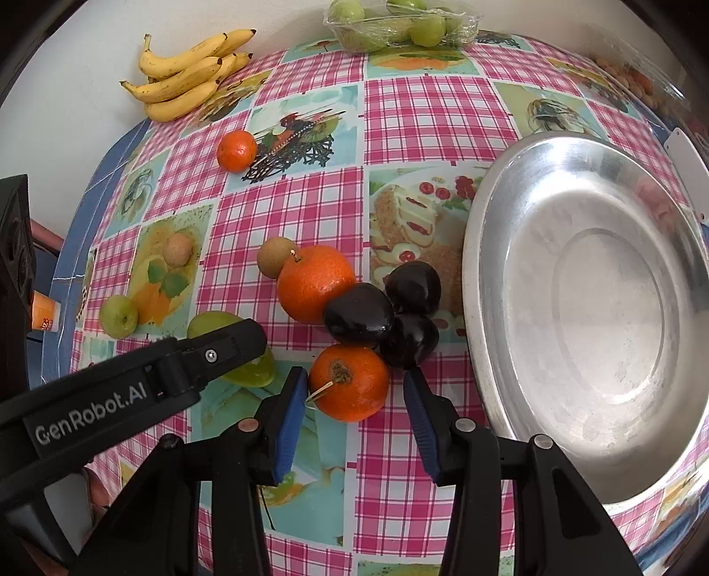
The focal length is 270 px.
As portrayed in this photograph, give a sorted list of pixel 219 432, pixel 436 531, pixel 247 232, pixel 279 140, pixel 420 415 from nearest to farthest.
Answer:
pixel 420 415 → pixel 436 531 → pixel 219 432 → pixel 247 232 → pixel 279 140

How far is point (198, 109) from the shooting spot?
279mm

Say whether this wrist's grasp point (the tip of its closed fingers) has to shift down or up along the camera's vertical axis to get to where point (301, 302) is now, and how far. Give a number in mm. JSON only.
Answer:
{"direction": "up", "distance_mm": 37}

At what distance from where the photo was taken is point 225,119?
0.237 metres

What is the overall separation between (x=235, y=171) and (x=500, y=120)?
0.743 feet

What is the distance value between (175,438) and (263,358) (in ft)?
0.229

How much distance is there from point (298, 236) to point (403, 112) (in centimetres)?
13.8

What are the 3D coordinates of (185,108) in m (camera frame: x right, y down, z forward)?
(-0.256, -0.298, 0.272)

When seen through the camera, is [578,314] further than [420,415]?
Yes

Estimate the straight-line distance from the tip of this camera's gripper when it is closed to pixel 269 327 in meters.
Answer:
0.064

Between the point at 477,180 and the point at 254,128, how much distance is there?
8.41 inches

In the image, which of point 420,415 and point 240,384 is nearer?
point 420,415

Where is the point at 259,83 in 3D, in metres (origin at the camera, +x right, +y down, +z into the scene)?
(-0.123, -0.290, 0.252)

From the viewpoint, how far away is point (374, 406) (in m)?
0.114

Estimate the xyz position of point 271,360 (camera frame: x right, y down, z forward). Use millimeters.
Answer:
(-44, 30, 139)

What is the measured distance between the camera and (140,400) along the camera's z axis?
4.7 centimetres

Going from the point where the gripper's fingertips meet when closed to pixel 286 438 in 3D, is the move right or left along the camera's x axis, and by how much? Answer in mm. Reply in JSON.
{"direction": "left", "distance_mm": 22}

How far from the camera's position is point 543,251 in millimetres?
131

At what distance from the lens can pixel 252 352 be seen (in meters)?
0.118

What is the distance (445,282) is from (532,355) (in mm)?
64

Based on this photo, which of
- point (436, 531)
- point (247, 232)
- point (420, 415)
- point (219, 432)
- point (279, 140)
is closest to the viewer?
point (420, 415)

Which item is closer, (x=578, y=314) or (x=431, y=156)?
(x=578, y=314)

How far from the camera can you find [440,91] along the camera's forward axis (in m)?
0.179

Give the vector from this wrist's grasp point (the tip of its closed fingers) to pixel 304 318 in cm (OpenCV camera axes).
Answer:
(-2.5, -3.0, 0.1)

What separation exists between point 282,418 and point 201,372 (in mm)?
35

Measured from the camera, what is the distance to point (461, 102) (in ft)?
0.564

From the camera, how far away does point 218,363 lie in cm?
9.7
